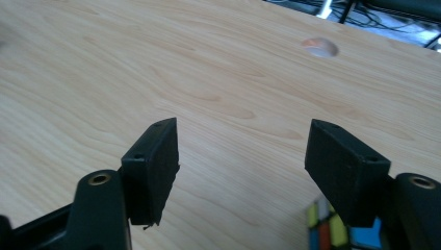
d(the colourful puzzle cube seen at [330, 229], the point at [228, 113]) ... 0.13 m
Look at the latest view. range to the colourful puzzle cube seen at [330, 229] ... 0.14 m
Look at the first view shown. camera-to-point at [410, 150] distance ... 0.21 m
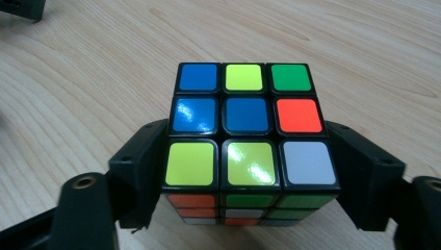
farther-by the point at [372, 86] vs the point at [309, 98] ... 0.08 m
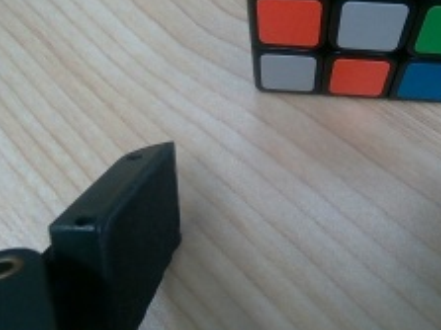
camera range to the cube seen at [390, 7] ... 0.09 m
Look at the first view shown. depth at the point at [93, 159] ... 0.19 m
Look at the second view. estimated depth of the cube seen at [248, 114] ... 0.08 m
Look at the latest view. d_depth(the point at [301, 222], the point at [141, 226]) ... 0.03 m
